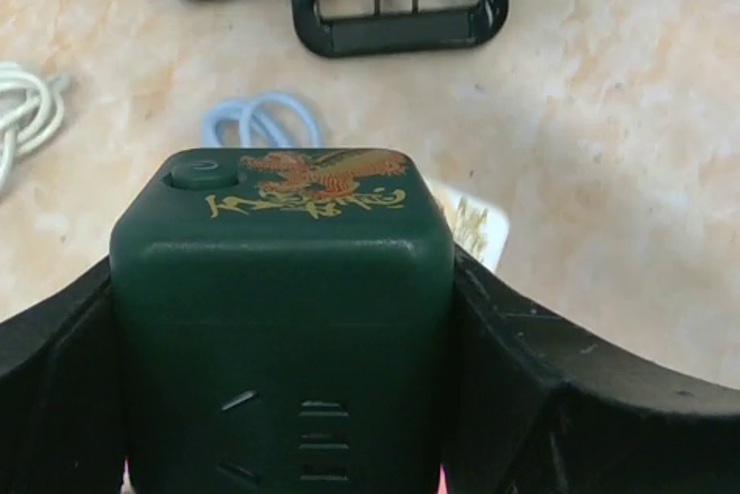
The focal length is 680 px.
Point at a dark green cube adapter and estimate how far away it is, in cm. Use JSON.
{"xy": [280, 257], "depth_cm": 10.1}
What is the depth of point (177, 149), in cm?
45.5
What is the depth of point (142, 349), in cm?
10.6
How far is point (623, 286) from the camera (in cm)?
36.6
